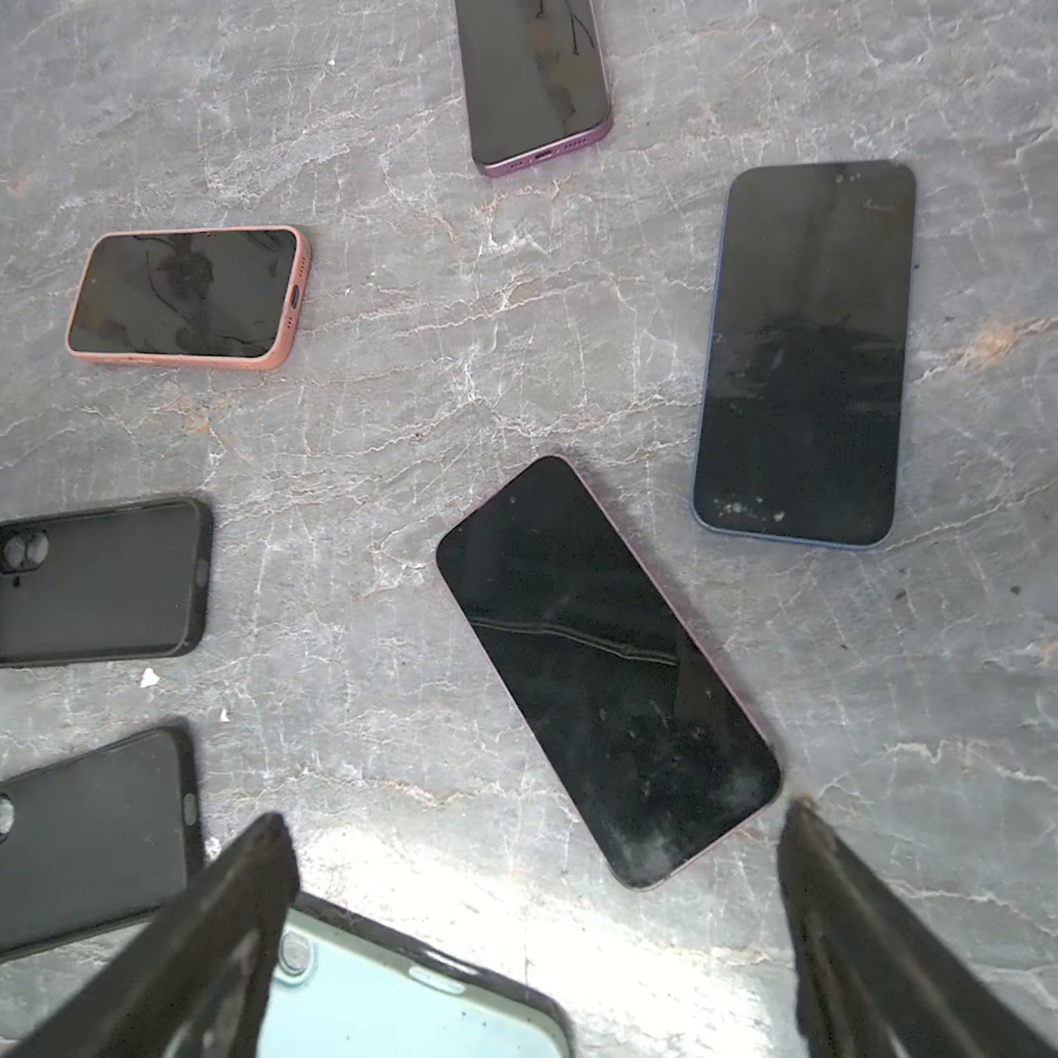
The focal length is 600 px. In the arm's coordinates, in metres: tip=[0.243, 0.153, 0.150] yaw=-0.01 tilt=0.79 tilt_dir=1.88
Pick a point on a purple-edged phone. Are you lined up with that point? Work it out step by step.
Purple-edged phone: pixel (658, 751)
Where the gripper would land, going straight down: (635, 757)
Gap right in the image ≈ 0.008 m
Gap up in the image ≈ 0.002 m
Image right, in the arm's axes = (cos(yaw), sin(yaw)) = (cos(-0.01), sin(-0.01)) = (1.000, -0.010)
Image up, in the arm's axes = (-sin(yaw), cos(yaw)) = (0.010, 1.000)
Move = gap right * image right + gap up * image up = 0.008 * (1.000, -0.010) + 0.002 * (0.010, 1.000) = (0.008, 0.002) m
Target = tip + move = (0.243, 0.153) + (0.008, 0.002) = (0.251, 0.155) m
Distance to move = sqrt(0.008^2 + 0.002^2) = 0.008 m
Lined up (within 0.02 m)? 0.008 < 0.02, so yes
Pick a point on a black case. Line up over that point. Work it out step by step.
Black case: pixel (99, 853)
Where the gripper would land, going straight down: (635, 757)
Gap right in the image ≈ -0.252 m
Gap up in the image ≈ -0.048 m
Image right, in the arm's axes = (cos(yaw), sin(yaw)) = (cos(-0.01), sin(-0.01)) = (1.000, -0.010)
Image up, in the arm's axes = (-sin(yaw), cos(yaw)) = (0.010, 1.000)
Move = gap right * image right + gap up * image up = -0.252 * (1.000, -0.010) + (-0.048) * (0.010, 1.000) = (-0.252, -0.045) m
Target = tip + move = (0.243, 0.153) + (-0.252, -0.045) = (-0.009, 0.108) m
Distance to move = sqrt((-0.252)^2 + (-0.045)^2) = 0.256 m
Lined up before moving (within 0.02 m)? 0.256 >= 0.02, so no
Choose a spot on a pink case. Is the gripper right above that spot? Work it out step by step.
Pink case: pixel (270, 361)
Where the gripper would land, going straight down: (635, 757)
Gap right in the image ≈ -0.177 m
Gap up in the image ≈ 0.173 m
Image right, in the arm's axes = (cos(yaw), sin(yaw)) = (cos(-0.01), sin(-0.01)) = (1.000, -0.010)
Image up, in the arm's axes = (-sin(yaw), cos(yaw)) = (0.010, 1.000)
Move = gap right * image right + gap up * image up = -0.177 * (1.000, -0.010) + 0.173 * (0.010, 1.000) = (-0.175, 0.175) m
Target = tip + move = (0.243, 0.153) + (-0.175, 0.175) = (0.068, 0.328) m
Distance to move = sqrt((-0.175)^2 + 0.175^2) = 0.247 m
Lined up (within 0.02 m)? 0.247 >= 0.02, so no
